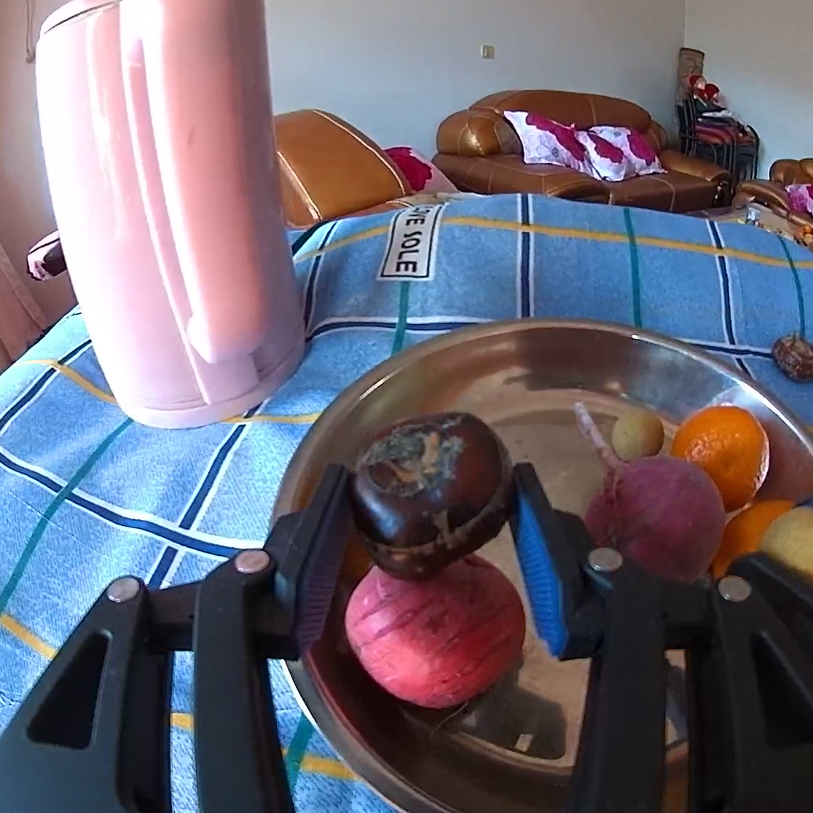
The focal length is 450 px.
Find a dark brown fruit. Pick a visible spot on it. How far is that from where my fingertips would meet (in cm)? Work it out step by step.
Where the fingertips would meet: pixel (428, 480), depth ~ 13.1 cm
Dark brown fruit: pixel (435, 485), depth ~ 10.0 cm
Forward = object depth - fingertip depth = 10.0 - 13.1 = -3.1 cm
Right of the fingertips ~ 0.2 cm
Down from the fingertips ~ -0.7 cm
Distance = sqrt(forward**2 + right**2 + down**2) = sqrt((-3.1)**2 + 0.2**2 + (-0.7)**2) = 3.2 cm
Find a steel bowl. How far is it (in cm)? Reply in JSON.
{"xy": [536, 357], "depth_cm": 22.5}
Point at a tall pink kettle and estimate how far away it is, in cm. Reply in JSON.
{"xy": [151, 71], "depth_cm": 8.9}
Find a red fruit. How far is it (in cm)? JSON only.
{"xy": [439, 640], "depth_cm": 9.4}
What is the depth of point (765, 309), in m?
0.27
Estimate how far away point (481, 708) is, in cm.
11.1
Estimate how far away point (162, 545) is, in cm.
15.7
